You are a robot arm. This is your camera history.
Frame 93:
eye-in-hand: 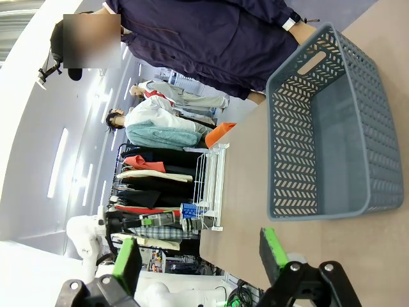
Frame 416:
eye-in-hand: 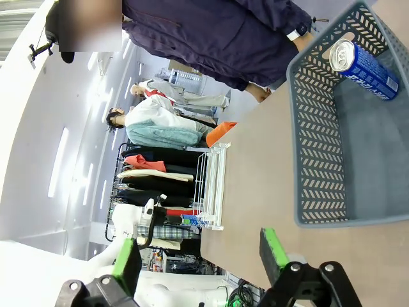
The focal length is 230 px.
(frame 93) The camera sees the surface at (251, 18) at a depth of 24 inches.
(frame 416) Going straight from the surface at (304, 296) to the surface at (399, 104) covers 14 inches.
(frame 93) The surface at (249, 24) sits 24 inches from the camera.
